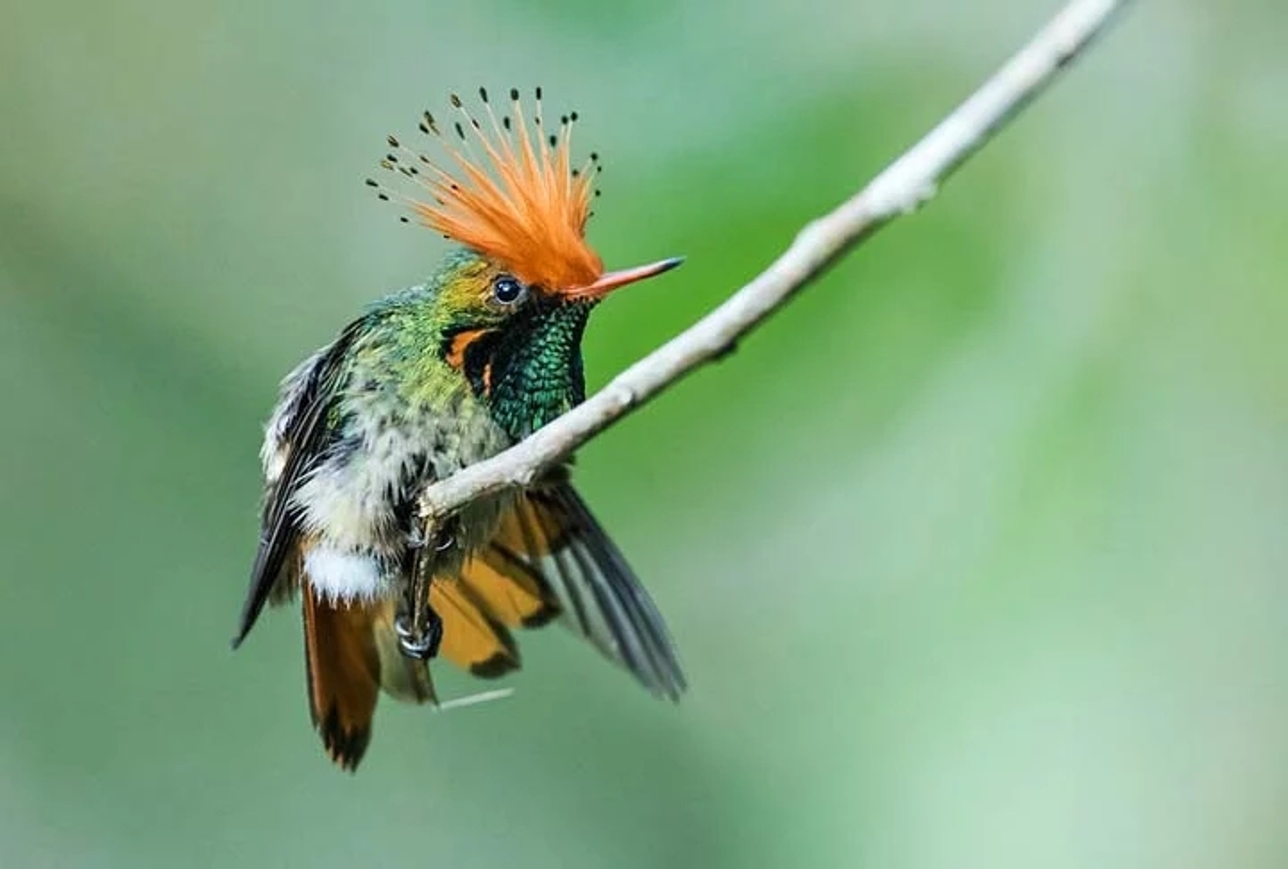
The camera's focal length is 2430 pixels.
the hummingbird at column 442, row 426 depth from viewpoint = 21.8 cm
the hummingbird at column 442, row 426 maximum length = 6.3 cm
